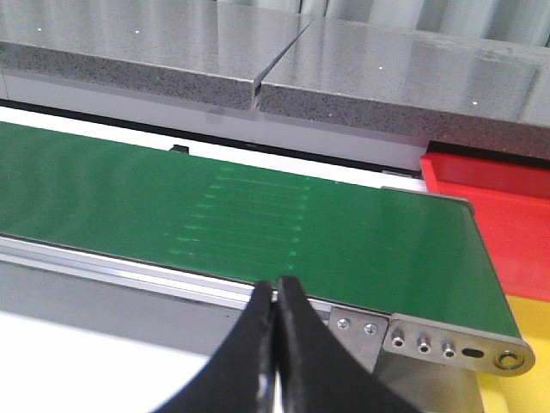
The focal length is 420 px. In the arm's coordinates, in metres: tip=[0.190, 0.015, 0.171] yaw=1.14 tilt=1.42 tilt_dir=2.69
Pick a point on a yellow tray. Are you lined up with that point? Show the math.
Yellow tray: at (516, 391)
Where the gripper would land if lowered vertically: below the image
Error right in the image ≈ 0.176 m
Error up in the image ≈ 0.103 m
Image right, in the arm's axes = (cos(yaw), sin(yaw)) = (cos(1.14), sin(1.14)) = (0.418, 0.909)
Image up, in the arm's axes = (-sin(yaw), cos(yaw)) = (-0.909, 0.418)
Move = error right × image right + error up × image up = 0.176 × (0.418, 0.909) + 0.103 × (-0.909, 0.418) = (-0.020, 0.203) m
Goal = tip + move = (0.190, 0.015) + (-0.020, 0.203) = (0.170, 0.218) m
Length of the move = √((-0.020)² + 0.203²) = 0.204 m
Lined up (within 0.02 m)? 0.204 ≥ 0.02, so no
